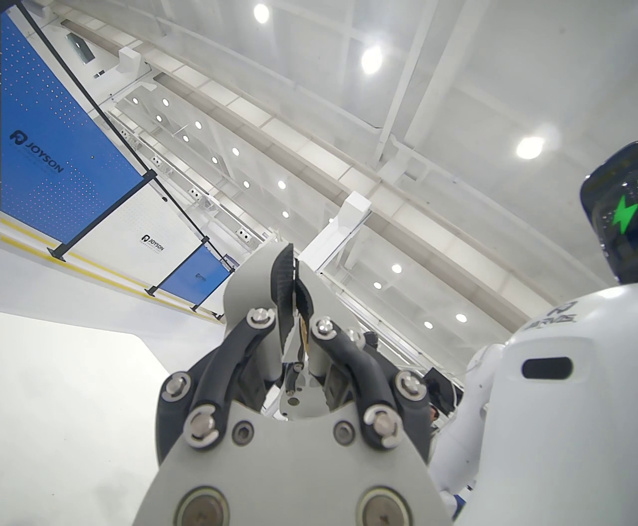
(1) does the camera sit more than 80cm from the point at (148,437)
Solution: No.
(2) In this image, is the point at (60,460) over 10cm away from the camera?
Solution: Yes.
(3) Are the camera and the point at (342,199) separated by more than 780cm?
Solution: No.
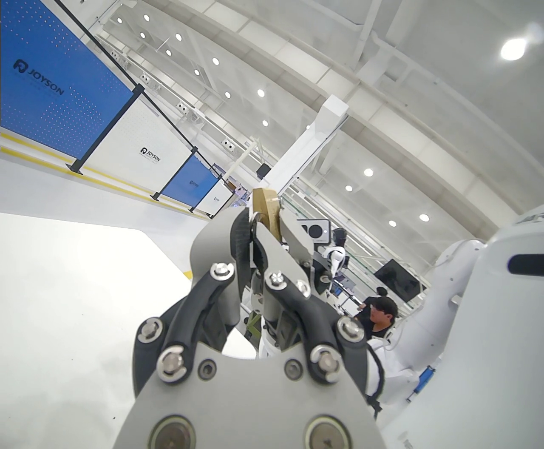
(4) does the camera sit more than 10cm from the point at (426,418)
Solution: Yes.
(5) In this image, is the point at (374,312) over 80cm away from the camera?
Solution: Yes.
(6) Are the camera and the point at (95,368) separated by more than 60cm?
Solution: No.
